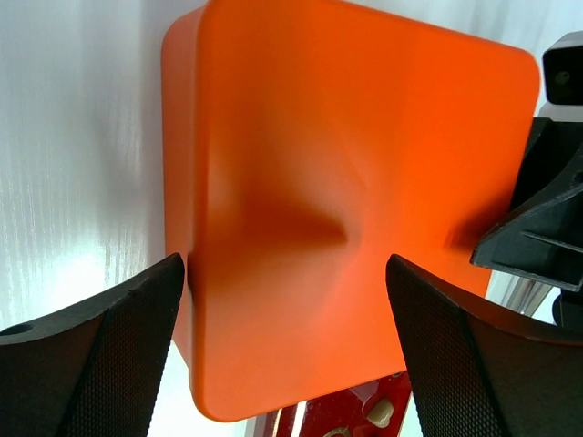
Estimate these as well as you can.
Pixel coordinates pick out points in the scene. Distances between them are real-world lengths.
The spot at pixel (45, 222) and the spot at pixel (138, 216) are 1.5 inches apart.
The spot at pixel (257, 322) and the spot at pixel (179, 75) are 4.0 inches apart.
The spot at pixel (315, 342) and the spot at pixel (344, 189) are 2.8 inches apart.
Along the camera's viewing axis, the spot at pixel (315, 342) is 6.5 inches out.
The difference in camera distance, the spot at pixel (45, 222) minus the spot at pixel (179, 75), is 0.9 inches.
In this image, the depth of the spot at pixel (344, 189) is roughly 5.8 inches.
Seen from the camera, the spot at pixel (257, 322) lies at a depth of 5.8 inches.
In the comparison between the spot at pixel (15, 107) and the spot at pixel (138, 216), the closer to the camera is the spot at pixel (15, 107).
